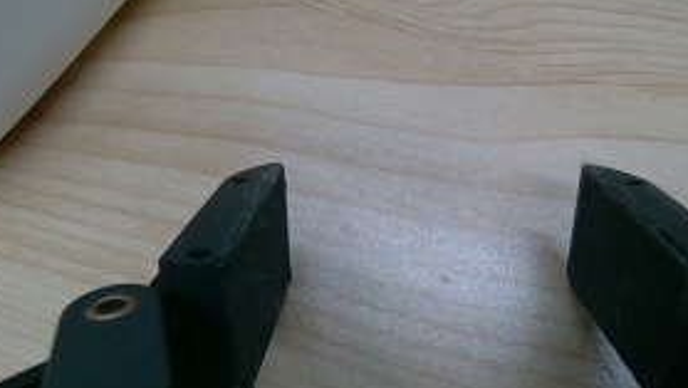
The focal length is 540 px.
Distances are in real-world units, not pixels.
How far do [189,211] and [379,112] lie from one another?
0.156ft

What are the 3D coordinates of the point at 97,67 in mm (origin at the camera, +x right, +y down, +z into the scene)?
(-60, -31, 137)

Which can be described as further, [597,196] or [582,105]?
[582,105]

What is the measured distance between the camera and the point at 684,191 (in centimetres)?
11.0

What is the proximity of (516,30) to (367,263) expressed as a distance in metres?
0.074

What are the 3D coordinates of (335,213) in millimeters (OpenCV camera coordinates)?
(-1, 4, 114)

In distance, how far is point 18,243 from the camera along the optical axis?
0.379 ft

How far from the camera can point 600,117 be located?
0.121 meters

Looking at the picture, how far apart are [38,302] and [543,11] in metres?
0.135

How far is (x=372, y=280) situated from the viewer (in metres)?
0.106

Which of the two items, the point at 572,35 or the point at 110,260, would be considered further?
the point at 572,35

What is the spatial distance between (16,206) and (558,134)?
0.392 feet

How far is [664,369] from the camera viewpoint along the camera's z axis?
6.6 centimetres

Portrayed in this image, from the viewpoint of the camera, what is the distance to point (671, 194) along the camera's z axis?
0.110 metres

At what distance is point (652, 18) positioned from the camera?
0.443 feet

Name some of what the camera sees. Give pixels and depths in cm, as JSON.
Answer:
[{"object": "table", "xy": [607, 40], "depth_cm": 13.2}]

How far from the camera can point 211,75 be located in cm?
13.4
